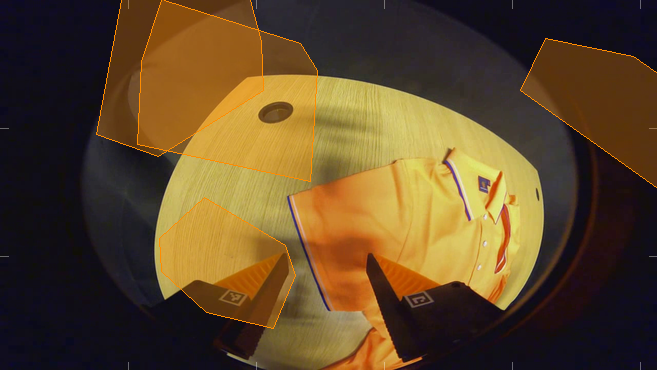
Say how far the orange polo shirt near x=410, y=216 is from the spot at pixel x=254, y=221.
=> 17.7 cm
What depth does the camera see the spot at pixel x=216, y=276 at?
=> 14.3 cm
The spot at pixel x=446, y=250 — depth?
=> 14.3 cm
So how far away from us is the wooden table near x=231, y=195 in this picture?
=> 17.8 cm
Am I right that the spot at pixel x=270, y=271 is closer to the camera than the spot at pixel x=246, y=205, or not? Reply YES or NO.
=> YES
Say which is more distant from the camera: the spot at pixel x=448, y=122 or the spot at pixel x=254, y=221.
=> the spot at pixel x=448, y=122
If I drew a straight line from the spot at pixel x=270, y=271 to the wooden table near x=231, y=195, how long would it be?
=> 12.0 cm
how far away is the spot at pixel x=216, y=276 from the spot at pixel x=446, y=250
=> 28.5 cm
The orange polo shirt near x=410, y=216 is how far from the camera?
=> 16.9 cm
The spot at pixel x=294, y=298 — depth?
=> 14.1 cm
